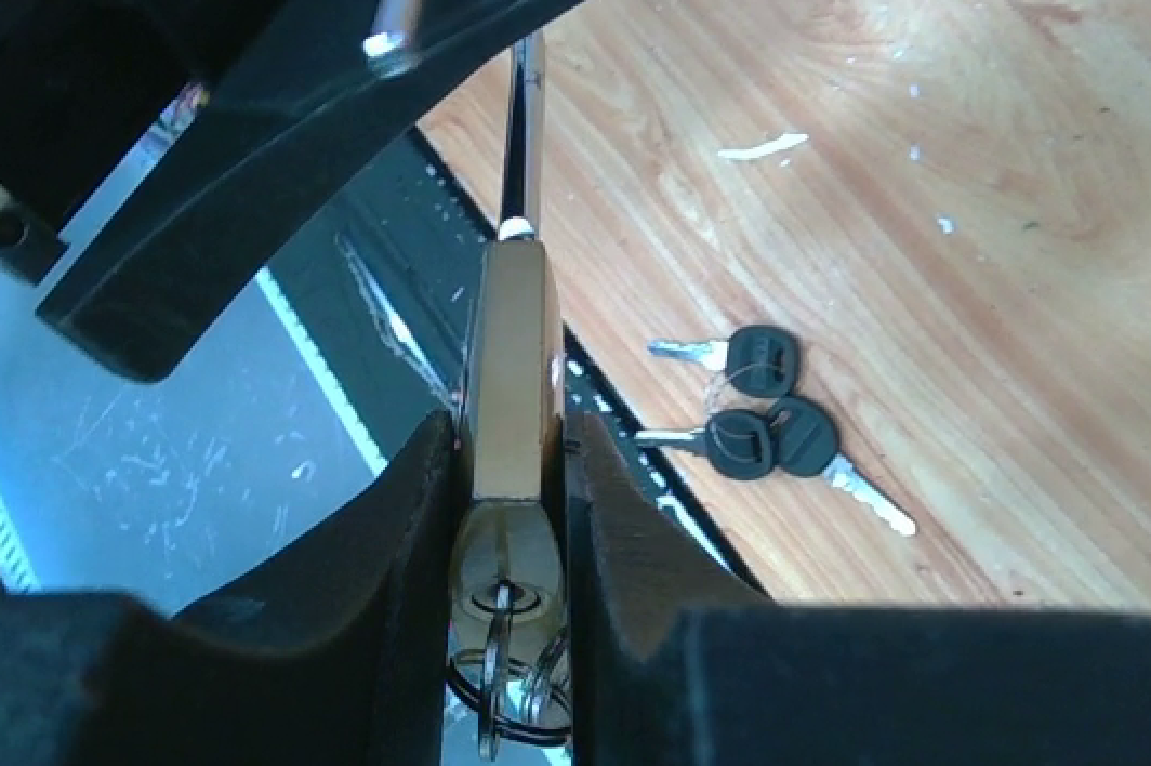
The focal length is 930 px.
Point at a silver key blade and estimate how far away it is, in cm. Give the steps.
Location: (842, 477)
Opposite edges: (829, 463), (909, 536)
Apparent size = sqrt((909 - 829)^2 + (536 - 463)^2) = 108 px
True size: about 3.6 cm
Depth = focal length * true size / apparent size = 930 * 3.6 / 108 = 31.0 cm
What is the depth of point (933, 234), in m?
0.31
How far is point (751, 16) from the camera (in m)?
0.35
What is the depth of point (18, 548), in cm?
67.4
